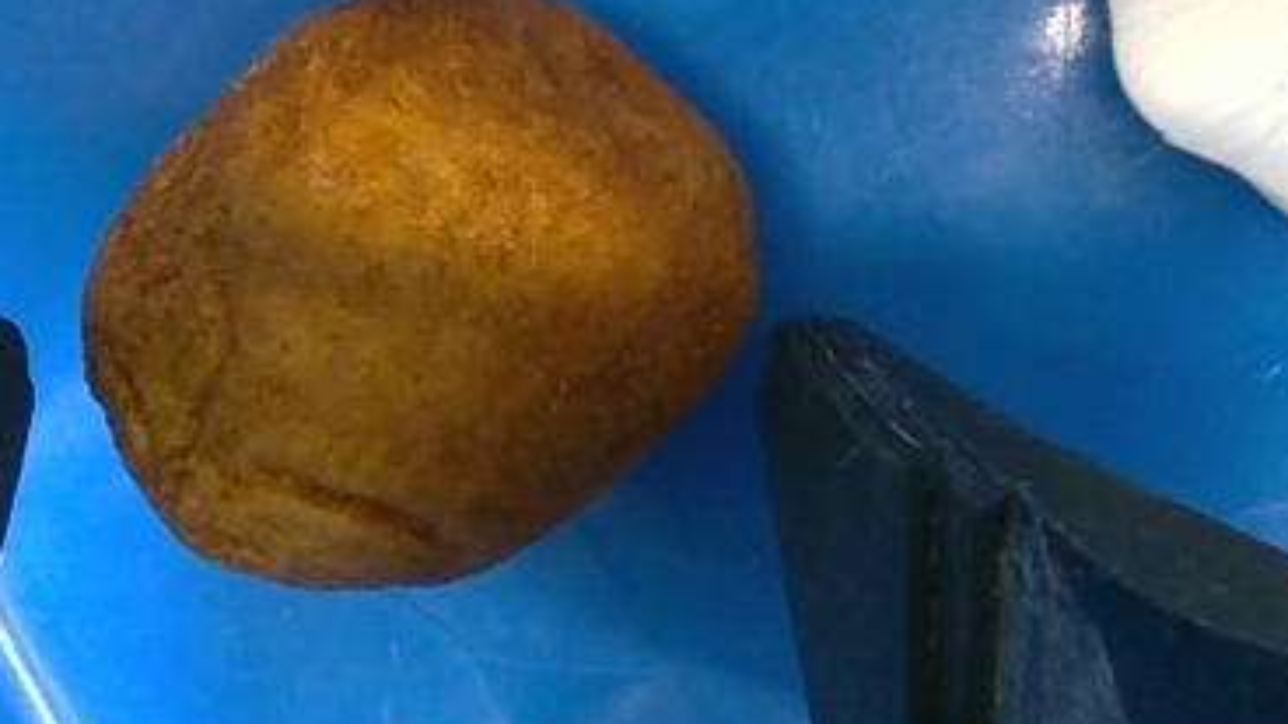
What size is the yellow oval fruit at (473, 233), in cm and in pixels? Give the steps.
Physical size ≈ 6.0 cm
Edges: (175, 532), (643, 65)
Apparent size = √((643 - 175)² + (532 - 65)²) = 661 px
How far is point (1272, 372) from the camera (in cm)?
13.6
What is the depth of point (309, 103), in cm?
12.8
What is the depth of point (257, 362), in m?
0.128
